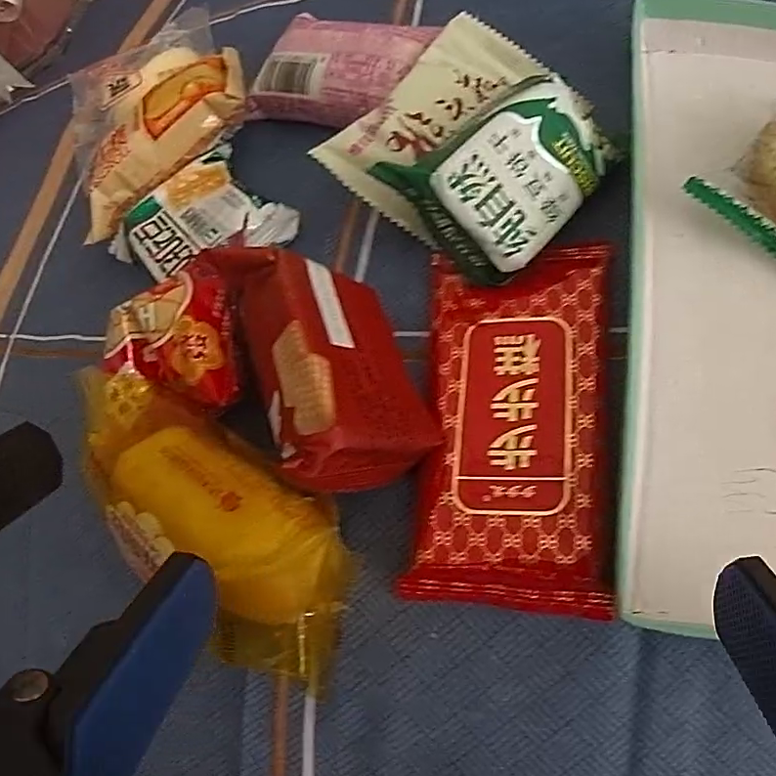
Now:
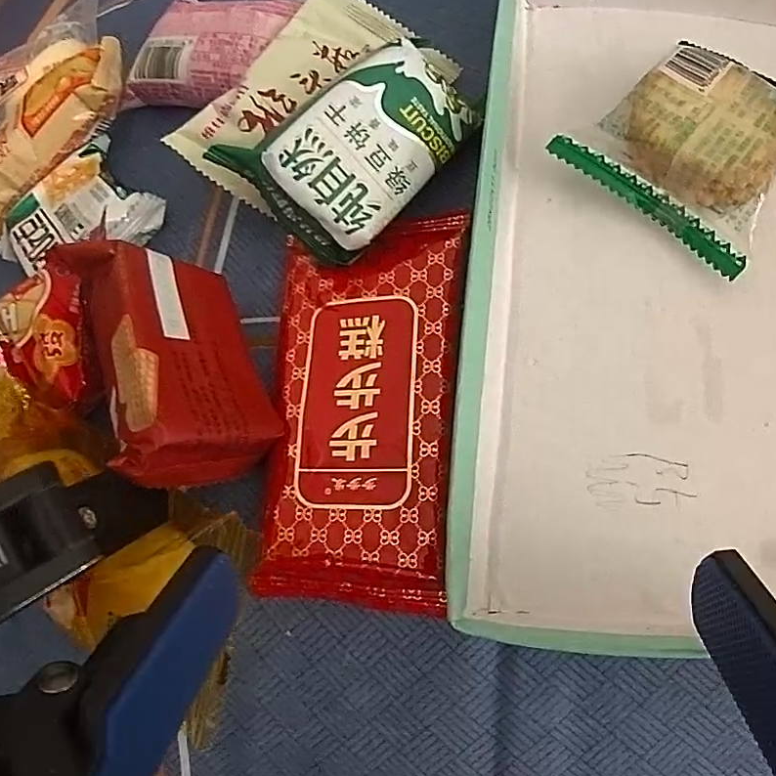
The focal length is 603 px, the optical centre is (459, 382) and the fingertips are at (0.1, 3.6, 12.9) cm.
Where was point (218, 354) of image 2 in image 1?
[380, 364]
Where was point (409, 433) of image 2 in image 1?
[565, 445]
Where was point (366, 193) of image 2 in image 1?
[523, 219]
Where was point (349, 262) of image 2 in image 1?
[502, 283]
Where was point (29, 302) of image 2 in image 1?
[171, 303]
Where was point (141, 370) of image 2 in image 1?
[315, 375]
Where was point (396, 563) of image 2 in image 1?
[553, 566]
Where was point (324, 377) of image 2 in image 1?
[481, 390]
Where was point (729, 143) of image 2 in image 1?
out of view
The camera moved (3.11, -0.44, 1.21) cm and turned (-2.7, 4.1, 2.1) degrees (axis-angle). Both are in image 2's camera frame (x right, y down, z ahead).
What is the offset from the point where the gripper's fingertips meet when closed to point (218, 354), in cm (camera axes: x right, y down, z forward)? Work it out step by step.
Match in image 1: (380, 364)
Lens distortion: too large to triangulate
Estimated depth ~ 15.5 cm
Right of the camera ~ -6.6 cm
Down from the camera ~ -0.7 cm
Offset = (right, down, depth) - fingertips = (-6.6, -0.7, 15.5) - (0.1, 3.6, 12.9) = (-6.7, -4.3, 2.6) cm
Between the fingers? no
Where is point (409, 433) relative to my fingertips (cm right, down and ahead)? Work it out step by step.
Match in image 1: (565, 445)
Lens distortion: small
With the camera's turn undone = (565, 445) rotated by (2.7, -4.1, -2.1) degrees = (522, 413)
Parallax in x = 522 - 409 = 113 px
Pixels from centre = 522 - 459 = 63 px
Depth = (focal length * move right - pixels from centre * move ahead) / parallax = (603 * 3.11 - 63 * 1.21) / 113 = (1875.33 - 76.23) / 113 = 1799.1 / 113 = 15.9 cm
Right of the camera = (x - centre x) * depth / focal length = (409 - 459) * 15.9 / 603 = -1.3 cm
Down from the camera = (y - centre y) * depth / focal length = (433 - 382) * 15.9 / 603 = 1.3 cm
Offset = (right, down, depth) - fingertips = (-1.3, 1.3, 15.9) - (0.1, 3.6, 12.9) = (-1.4, -2.3, 3.0) cm
Between the fingers? no
